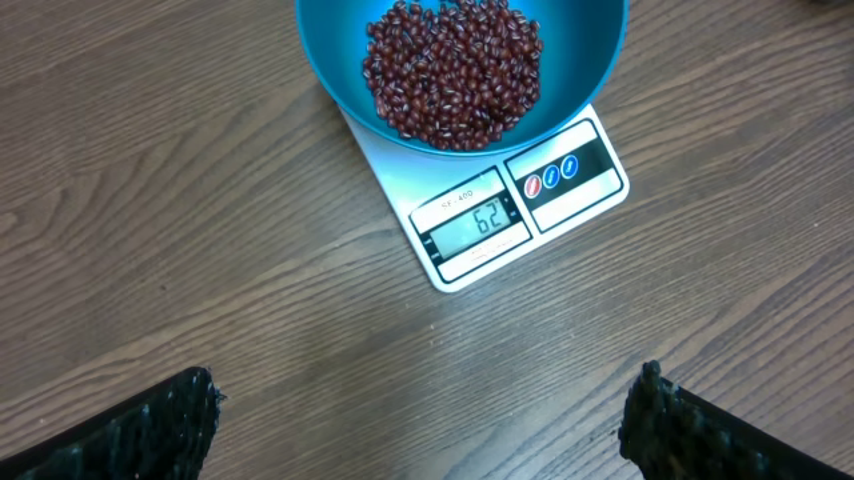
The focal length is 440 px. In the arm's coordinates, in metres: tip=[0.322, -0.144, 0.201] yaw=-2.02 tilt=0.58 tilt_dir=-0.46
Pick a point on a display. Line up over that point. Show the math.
Display: at (485, 219)
Going straight down, the gripper lands at: (424, 326)
Error right in the picture ≈ 0.040 m
Error up in the picture ≈ 0.072 m
Picture right, in the arm's axes = (cos(yaw), sin(yaw)) = (cos(-2.02), sin(-2.02)) = (-0.434, -0.901)
Picture up, in the arm's axes = (-sin(yaw), cos(yaw)) = (0.901, -0.434)
Move = error right * picture right + error up * picture up = 0.040 * (-0.434, -0.901) + 0.072 * (0.901, -0.434) = (0.048, -0.067) m
Goal = tip + move = (0.322, -0.144) + (0.048, -0.067) = (0.370, -0.211) m
Length of the move = sqrt(0.048^2 + (-0.067)^2) = 0.082 m
Lined up to begin with (within 0.02 m)? 0.082 >= 0.02, so no
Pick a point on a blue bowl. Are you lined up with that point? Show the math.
Blue bowl: at (582, 32)
Going straight down, the gripper lands at: (424, 326)
Error right in the picture ≈ 0.090 m
Error up in the picture ≈ 0.177 m
Picture right, in the arm's axes = (cos(yaw), sin(yaw)) = (cos(-2.02), sin(-2.02)) = (-0.434, -0.901)
Picture up, in the arm's axes = (-sin(yaw), cos(yaw)) = (0.901, -0.434)
Move = error right * picture right + error up * picture up = 0.090 * (-0.434, -0.901) + 0.177 * (0.901, -0.434) = (0.120, -0.158) m
Goal = tip + move = (0.322, -0.144) + (0.120, -0.158) = (0.442, -0.302) m
Length of the move = sqrt(0.120^2 + (-0.158)^2) = 0.198 m
Lined up (within 0.02 m)? 0.198 >= 0.02, so no
